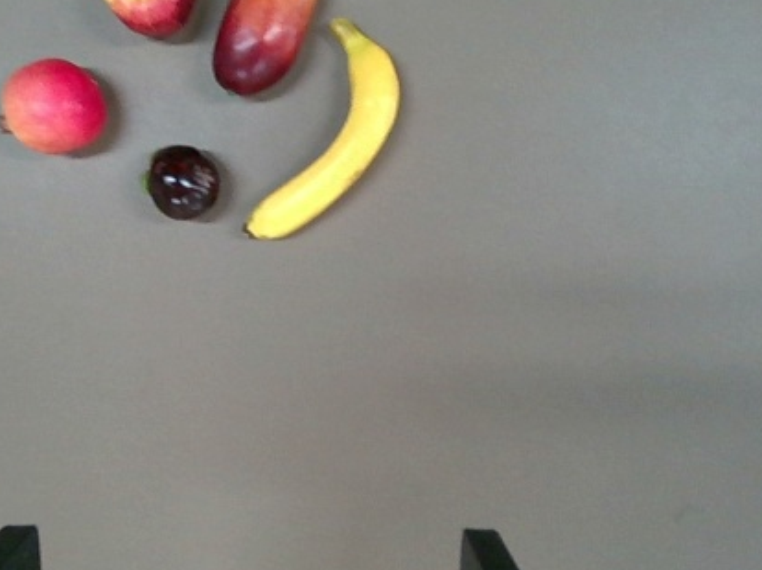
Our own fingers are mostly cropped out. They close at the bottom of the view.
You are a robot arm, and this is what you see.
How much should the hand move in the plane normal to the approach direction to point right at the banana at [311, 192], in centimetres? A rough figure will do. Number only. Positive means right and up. +2, +11
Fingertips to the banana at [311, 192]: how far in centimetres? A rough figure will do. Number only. 43
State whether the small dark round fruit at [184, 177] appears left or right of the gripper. left
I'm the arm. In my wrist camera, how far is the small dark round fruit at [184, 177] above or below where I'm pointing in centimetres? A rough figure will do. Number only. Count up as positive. +12
